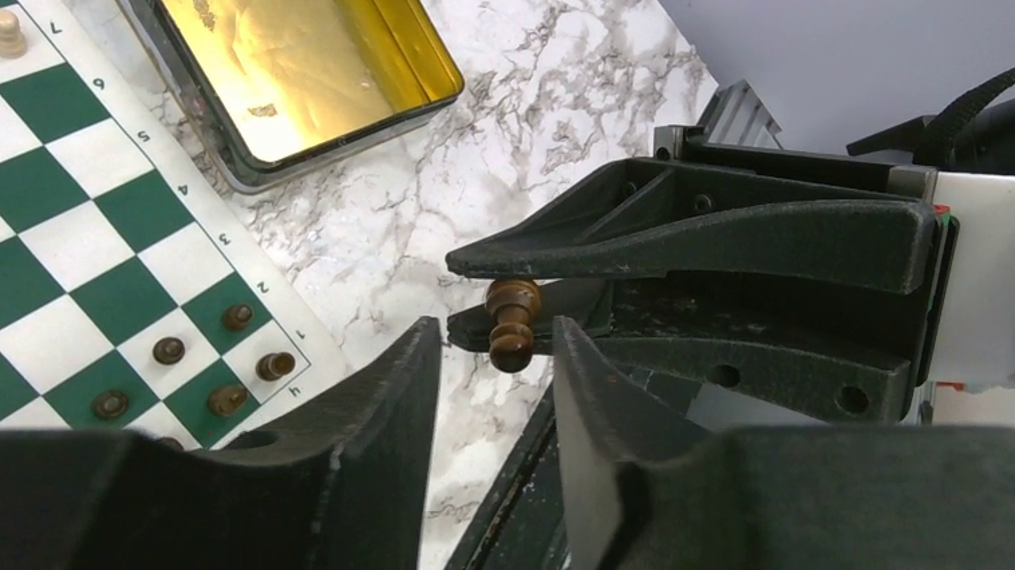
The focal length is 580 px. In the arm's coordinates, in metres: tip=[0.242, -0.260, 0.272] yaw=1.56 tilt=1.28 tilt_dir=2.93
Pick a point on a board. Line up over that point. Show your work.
Board: pixel (106, 254)
Where the gripper would land: (490, 330)
Gap right in the picture: about -0.096 m
Gap up in the picture: about 0.074 m
Picture right, in the arm's axes = (cos(yaw), sin(yaw)) = (cos(1.56), sin(1.56)) = (0.011, 1.000)
Picture up, in the arm's axes = (-sin(yaw), cos(yaw)) = (-1.000, 0.011)
Move = gap right * picture right + gap up * picture up = -0.096 * (0.011, 1.000) + 0.074 * (-1.000, 0.011) = (-0.075, -0.095) m
Goal = tip + move = (0.242, -0.260) + (-0.075, -0.095) = (0.167, -0.355) m
Length of the move = sqrt((-0.075)^2 + (-0.095)^2) = 0.121 m
Lined up already (within 0.02 m)? 0.121 >= 0.02, so no
